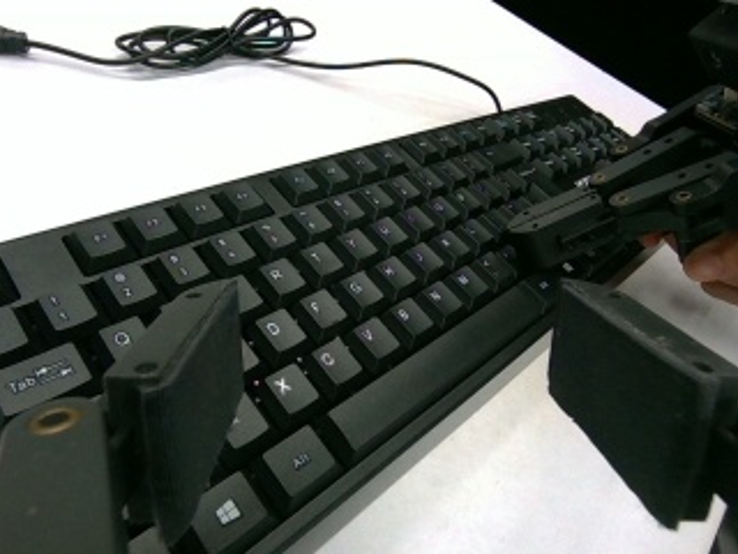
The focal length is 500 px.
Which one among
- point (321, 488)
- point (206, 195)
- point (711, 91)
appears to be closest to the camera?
point (321, 488)

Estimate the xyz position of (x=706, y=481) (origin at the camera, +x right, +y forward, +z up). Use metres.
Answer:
(0.047, 0.070, -0.028)

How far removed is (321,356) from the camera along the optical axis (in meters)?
0.165

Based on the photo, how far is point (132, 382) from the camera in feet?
0.211

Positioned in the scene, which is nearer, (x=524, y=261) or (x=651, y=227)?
(x=651, y=227)

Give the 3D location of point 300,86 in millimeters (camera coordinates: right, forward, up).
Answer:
(-44, 321, 123)

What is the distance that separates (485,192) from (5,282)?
21.1 cm

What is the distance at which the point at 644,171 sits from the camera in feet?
0.723

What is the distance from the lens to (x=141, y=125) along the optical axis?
0.248 meters

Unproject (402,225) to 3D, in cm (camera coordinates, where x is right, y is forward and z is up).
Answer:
(1.5, 22.6, 2.3)

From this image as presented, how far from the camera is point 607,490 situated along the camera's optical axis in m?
0.189

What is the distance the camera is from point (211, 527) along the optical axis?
0.124m

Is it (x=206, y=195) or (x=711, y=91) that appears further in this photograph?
(x=711, y=91)

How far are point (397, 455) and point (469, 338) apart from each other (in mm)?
57

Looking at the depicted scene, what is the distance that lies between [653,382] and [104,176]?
222mm

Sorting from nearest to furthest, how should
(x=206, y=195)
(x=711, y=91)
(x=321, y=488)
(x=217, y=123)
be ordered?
(x=321, y=488), (x=206, y=195), (x=711, y=91), (x=217, y=123)

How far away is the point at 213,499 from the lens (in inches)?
5.05

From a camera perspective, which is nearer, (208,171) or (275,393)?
(275,393)

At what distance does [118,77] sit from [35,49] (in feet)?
0.147

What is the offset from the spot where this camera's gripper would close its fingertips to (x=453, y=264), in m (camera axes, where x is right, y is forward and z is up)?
(0.030, 0.106, 0.013)

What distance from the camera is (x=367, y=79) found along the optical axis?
356 mm

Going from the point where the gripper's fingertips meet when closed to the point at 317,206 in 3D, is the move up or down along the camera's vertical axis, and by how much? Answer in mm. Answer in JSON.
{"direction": "up", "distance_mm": 38}

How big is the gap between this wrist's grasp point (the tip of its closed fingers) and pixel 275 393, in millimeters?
59

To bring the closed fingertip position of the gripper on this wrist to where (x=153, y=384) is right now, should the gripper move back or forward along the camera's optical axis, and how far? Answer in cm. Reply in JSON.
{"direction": "back", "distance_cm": 4.9}

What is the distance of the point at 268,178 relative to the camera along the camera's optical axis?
0.718ft

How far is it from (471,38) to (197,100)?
0.311 meters
